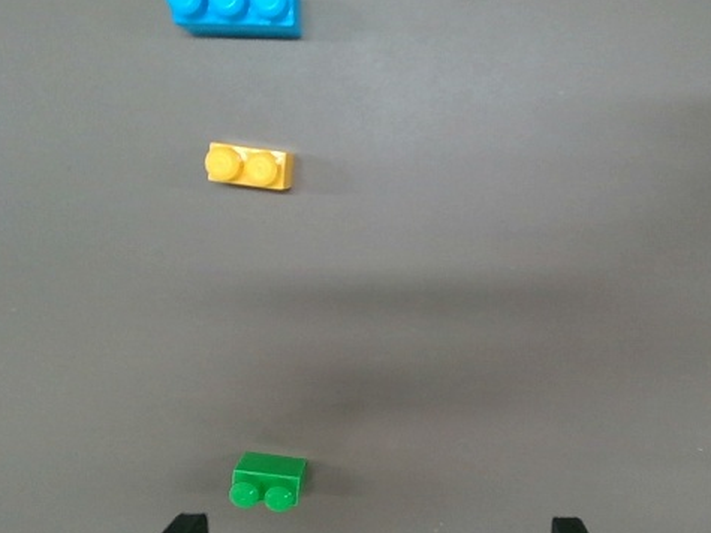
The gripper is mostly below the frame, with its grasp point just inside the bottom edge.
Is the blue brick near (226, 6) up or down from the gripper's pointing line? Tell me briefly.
It's up in the gripper's frame.
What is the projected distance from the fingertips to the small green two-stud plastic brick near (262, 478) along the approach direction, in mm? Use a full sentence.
For the fingertips to be even with the small green two-stud plastic brick near (262, 478), the arm must advance 366 mm.
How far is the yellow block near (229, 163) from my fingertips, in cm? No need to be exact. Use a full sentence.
The yellow block near (229, 163) lies roughly 37 cm from the fingertips.
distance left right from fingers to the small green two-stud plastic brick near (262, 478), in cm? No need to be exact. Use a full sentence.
Measured left/right from the fingertips, the small green two-stud plastic brick near (262, 478) sits 14 cm left.
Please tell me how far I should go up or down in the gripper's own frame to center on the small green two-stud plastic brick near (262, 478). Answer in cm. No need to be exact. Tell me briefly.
Move 13 cm down.
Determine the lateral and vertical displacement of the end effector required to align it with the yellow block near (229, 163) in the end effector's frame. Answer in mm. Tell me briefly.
Go 142 mm left and 151 mm up.
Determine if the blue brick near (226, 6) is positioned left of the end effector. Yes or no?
Yes
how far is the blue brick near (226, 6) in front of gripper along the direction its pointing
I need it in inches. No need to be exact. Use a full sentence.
Depth-wise, along the approach, the blue brick near (226, 6) lies in front of the fingers by 11 in.
